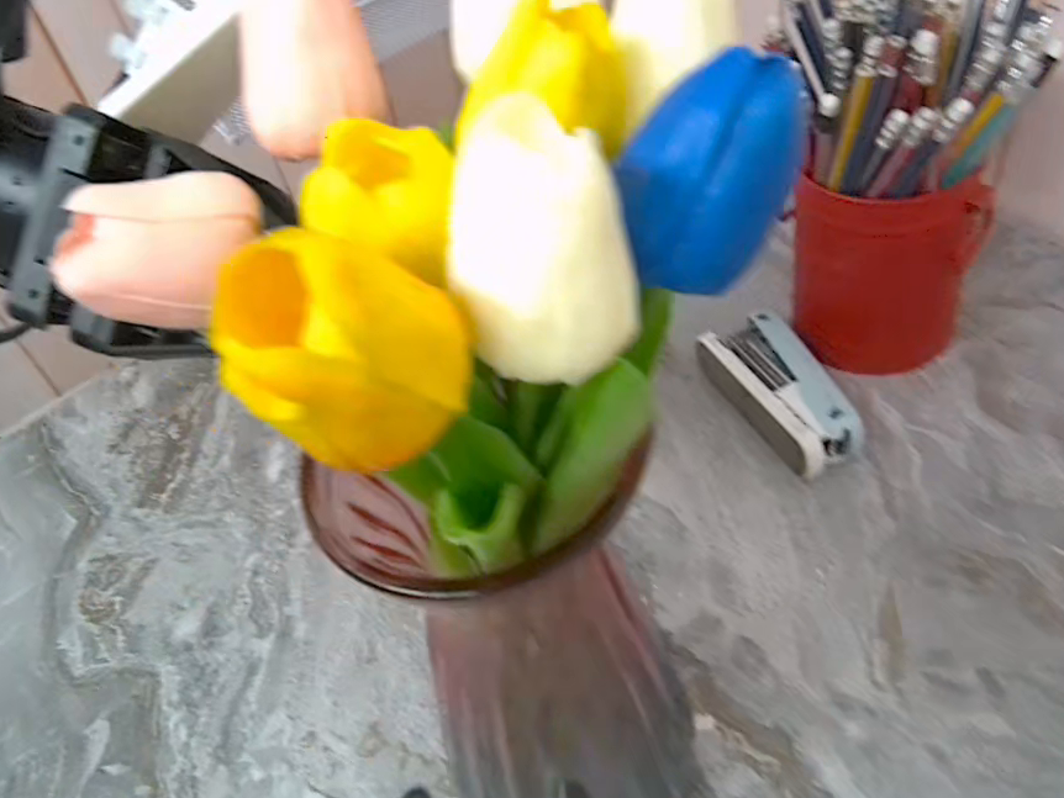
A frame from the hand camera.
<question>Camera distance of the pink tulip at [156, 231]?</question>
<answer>approximately 20.7 cm</answer>
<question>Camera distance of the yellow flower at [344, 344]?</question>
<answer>approximately 11.9 cm</answer>
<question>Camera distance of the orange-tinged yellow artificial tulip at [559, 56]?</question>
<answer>approximately 15.7 cm</answer>
